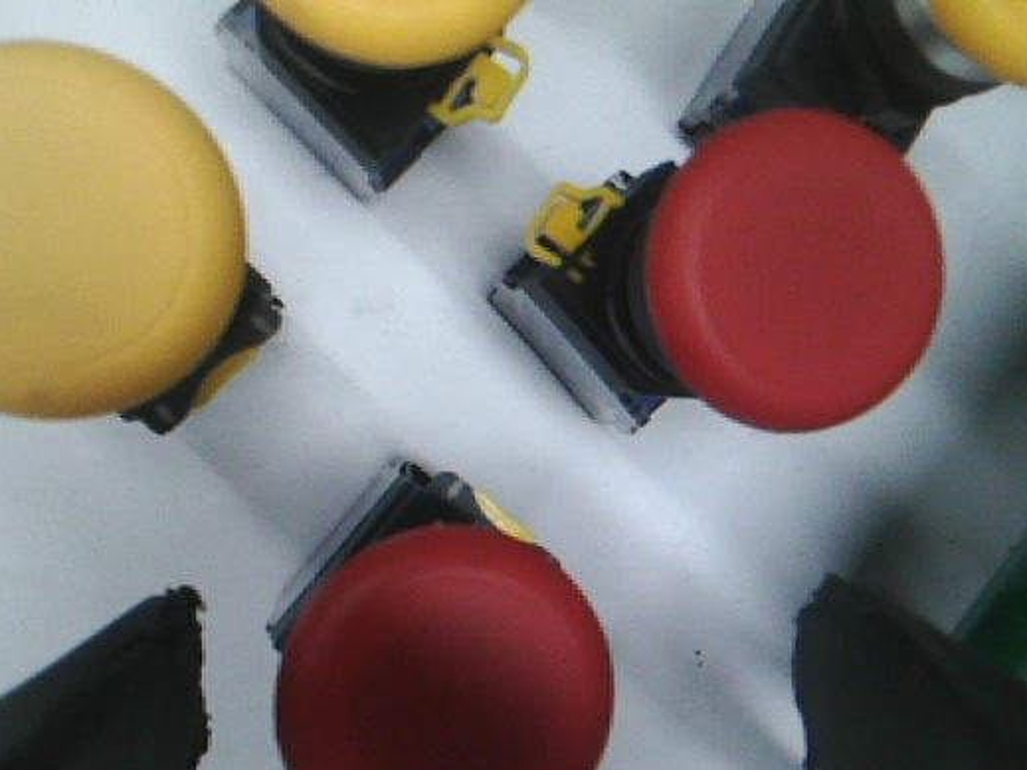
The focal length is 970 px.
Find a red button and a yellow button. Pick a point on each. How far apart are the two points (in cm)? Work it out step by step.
Red button: pixel (444, 695), depth ~ 10.7 cm
Yellow button: pixel (54, 230), depth ~ 9.7 cm
Difference in the image plane ~ 6.2 cm
Depth difference = 10.7 - 9.7 = 1.0 cm
Distance = sqrt(difference in the image plane**2 + depth difference**2) = sqrt(6.2**2 + 1.0**2) = 6.3 cm
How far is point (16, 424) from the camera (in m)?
0.167
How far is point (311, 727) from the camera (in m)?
0.105
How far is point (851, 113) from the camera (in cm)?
15.4
